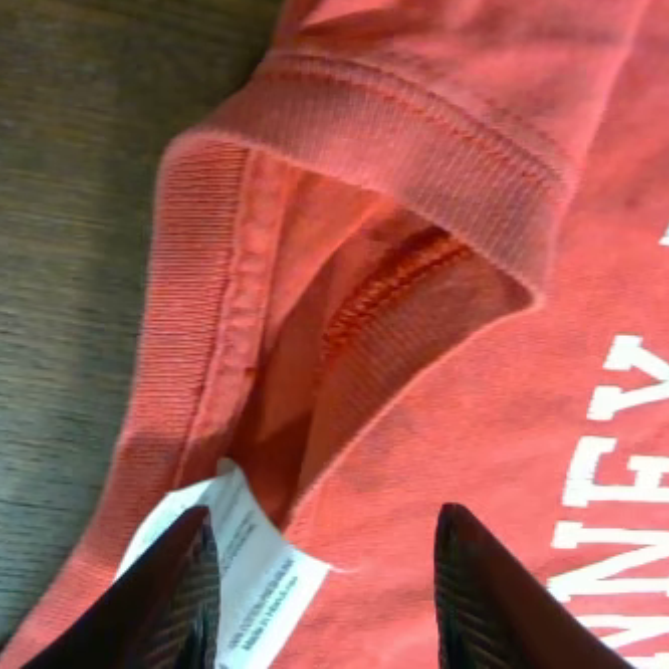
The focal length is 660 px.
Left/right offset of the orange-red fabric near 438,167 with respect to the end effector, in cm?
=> Right: 1.9 centimetres.
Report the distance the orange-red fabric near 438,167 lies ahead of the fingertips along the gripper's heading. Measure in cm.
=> 3.7 centimetres.
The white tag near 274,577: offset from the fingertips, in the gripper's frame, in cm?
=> Left: 1.1 centimetres, down: 3.8 centimetres, forward: 2.6 centimetres.
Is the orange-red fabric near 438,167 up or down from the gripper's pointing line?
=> Up.
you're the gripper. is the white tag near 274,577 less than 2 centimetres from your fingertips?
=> No.
